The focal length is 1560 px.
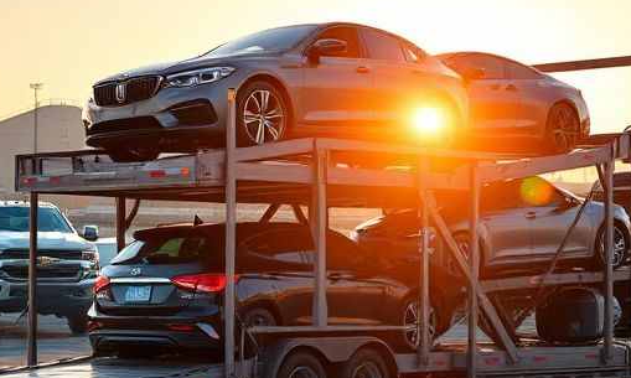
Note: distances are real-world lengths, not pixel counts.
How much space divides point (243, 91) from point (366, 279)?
7.76 ft

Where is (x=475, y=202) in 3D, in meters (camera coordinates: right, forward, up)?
(1.61, 15.76, -0.14)

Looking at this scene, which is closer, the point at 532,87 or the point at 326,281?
the point at 326,281

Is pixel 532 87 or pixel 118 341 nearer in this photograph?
pixel 118 341

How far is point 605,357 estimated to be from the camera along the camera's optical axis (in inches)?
692

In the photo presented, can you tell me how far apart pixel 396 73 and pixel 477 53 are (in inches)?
88.2

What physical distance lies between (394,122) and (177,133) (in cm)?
257

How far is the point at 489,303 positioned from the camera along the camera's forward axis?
626 inches

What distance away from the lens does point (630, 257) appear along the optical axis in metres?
18.1

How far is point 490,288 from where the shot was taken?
1660 cm

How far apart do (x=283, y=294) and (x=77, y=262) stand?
48.0 feet

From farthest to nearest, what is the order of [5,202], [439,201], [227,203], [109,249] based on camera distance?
1. [109,249]
2. [5,202]
3. [439,201]
4. [227,203]

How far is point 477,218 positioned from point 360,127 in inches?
65.4

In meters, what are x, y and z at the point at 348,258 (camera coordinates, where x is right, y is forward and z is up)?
(0.32, 15.14, -0.67)

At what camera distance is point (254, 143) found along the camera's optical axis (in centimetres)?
1410

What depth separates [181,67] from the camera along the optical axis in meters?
14.2

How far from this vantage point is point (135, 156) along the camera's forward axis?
49.0 feet

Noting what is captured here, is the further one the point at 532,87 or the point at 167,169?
the point at 532,87

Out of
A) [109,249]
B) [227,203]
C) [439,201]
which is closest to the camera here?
[227,203]

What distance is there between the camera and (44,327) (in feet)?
113

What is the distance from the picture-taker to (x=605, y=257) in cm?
1725

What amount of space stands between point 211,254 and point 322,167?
1.28 m

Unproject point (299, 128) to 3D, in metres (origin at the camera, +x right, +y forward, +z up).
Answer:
(-0.15, 14.61, 0.57)
